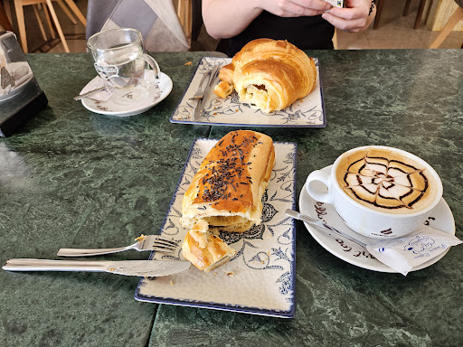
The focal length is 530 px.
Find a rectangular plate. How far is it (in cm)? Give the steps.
Pixel: (252, 248)
Opposite edges: (198, 305), (296, 146)
Size in pixels = sqrt((296 - 198)**2 + (305 - 146)**2) = 187 px
Physical size ~ 19.9 cm
Distance from the camera = focal length * physical size / size in pixels = 530 * 19.9 / 187 = 56.4 cm
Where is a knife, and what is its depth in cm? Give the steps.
Pixel: (103, 266)
Opposite edges: (4, 266), (188, 267)
Size in pixels = sqrt((188 - 4)**2 + (267 - 266)**2) = 184 px
Physical size ~ 19.6 cm
Distance from the camera = focal length * physical size / size in pixels = 530 * 19.6 / 184 = 56.5 cm
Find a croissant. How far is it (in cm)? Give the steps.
Pixel: (268, 75)
Opposite edges: (220, 79), (316, 70)
Size in pixels = sqrt((316 - 220)**2 + (79 - 70)**2) = 96 px
Physical size ~ 15.3 cm
Distance from the camera = focal length * physical size / size in pixels = 530 * 15.3 / 96 = 84.5 cm
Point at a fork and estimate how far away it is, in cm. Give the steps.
Pixel: (137, 246)
Opposite edges: (57, 254), (176, 243)
Size in pixels = sqrt((176 - 57)**2 + (254 - 243)**2) = 120 px
Physical size ~ 13.3 cm
Distance from the camera = focal length * physical size / size in pixels = 530 * 13.3 / 120 = 58.7 cm
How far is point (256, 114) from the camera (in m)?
0.839
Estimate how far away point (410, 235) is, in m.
0.571
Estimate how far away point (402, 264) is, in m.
0.541
